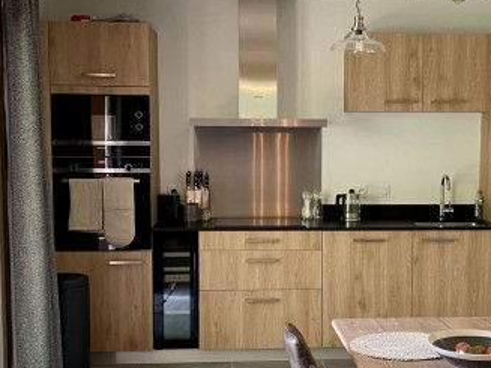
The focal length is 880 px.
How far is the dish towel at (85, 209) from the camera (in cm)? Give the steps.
Opposite edges: (86, 178), (85, 232)
Physical size ≈ 34.8 cm
Apparent size = √((86 - 85)² + (232 - 178)²) = 54 px
Depth = focal length · physical size / apparent size = 880 · 34.8 / 54 = 567.1 cm
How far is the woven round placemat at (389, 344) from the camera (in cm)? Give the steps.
Opposite edges: (349, 346), (433, 346)
Physical size ≈ 31.3 cm
Apparent size = 433 - 349 = 84 px
Depth = focal length · physical size / apparent size = 880 · 31.3 / 84 = 327.9 cm
